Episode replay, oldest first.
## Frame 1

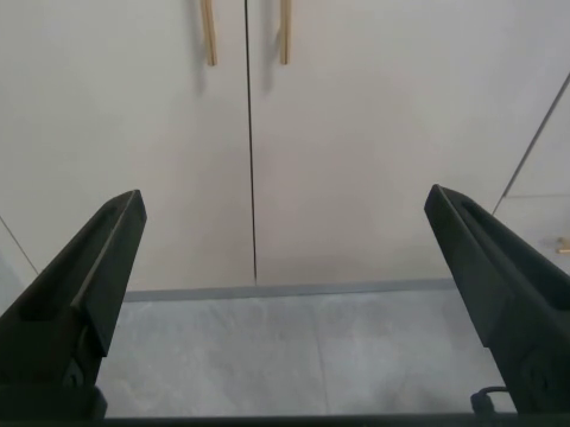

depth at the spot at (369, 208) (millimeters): 620
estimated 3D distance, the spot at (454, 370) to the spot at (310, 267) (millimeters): 340
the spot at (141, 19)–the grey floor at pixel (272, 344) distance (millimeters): 594
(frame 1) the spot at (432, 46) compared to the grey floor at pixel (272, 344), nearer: spot at (432, 46)
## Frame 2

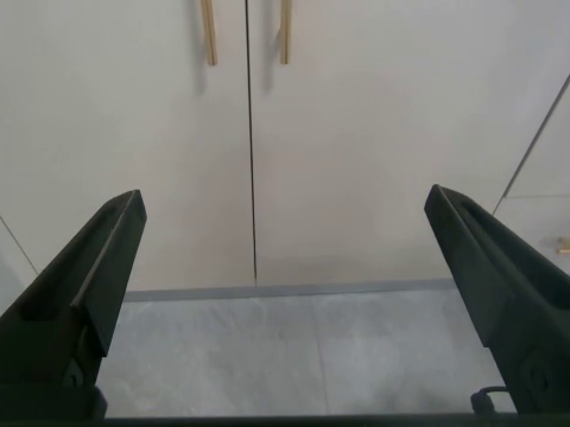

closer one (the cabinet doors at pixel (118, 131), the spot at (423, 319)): cabinet doors at pixel (118, 131)
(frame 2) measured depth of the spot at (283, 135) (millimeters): 509
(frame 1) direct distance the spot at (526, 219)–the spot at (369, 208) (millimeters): 297
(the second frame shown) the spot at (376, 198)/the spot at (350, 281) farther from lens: spot at (350, 281)
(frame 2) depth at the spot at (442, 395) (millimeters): 705
